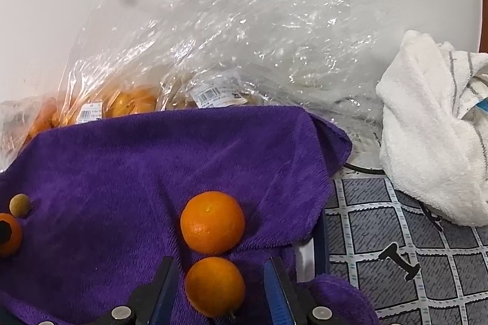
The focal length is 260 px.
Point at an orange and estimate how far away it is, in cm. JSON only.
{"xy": [212, 217], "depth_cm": 14.9}
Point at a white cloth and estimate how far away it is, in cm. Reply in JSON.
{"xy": [439, 151], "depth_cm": 12.7}
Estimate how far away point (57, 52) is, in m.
0.337
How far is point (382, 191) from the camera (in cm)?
17.3
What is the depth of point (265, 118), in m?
0.215
